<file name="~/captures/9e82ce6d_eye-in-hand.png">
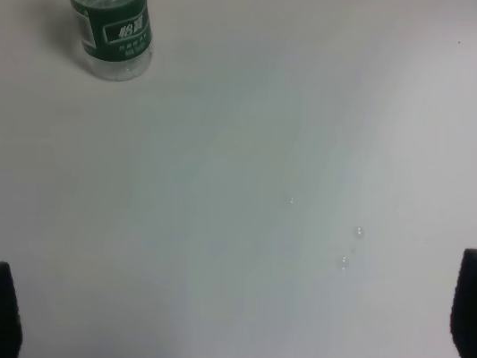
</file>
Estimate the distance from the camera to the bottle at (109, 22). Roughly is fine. Looking through the camera, the bottle at (109, 22) is about 391 millimetres away.
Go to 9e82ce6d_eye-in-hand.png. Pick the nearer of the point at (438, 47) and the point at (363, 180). Of the point at (438, 47) and the point at (363, 180), the one in front from the camera's view is the point at (363, 180).
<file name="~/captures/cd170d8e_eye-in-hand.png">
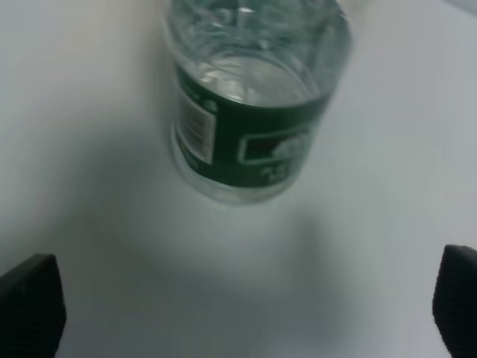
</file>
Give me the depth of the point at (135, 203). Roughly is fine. The camera sees the point at (135, 203) at a depth of 219 millimetres.
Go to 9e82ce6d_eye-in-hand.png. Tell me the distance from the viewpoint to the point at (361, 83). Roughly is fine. Along the camera's viewing axis, the point at (361, 83) is 457 millimetres out.
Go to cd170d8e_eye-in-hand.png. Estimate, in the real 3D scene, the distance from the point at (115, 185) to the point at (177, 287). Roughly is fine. The real-world distance between the point at (115, 185) and the point at (177, 287) is approximately 61 millimetres.
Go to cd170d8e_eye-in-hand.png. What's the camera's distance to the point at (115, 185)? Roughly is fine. The range from the camera to the point at (115, 185) is 223 millimetres.
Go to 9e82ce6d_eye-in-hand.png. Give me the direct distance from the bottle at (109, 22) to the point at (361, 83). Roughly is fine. The distance of the bottle at (109, 22) from the point at (361, 83) is about 209 millimetres.
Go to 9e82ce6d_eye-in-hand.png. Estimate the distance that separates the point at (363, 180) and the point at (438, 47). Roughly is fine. The distance from the point at (363, 180) to the point at (438, 47) is 165 millimetres.
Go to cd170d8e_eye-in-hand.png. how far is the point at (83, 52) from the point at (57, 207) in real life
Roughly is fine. The point at (57, 207) and the point at (83, 52) sit about 108 millimetres from each other.
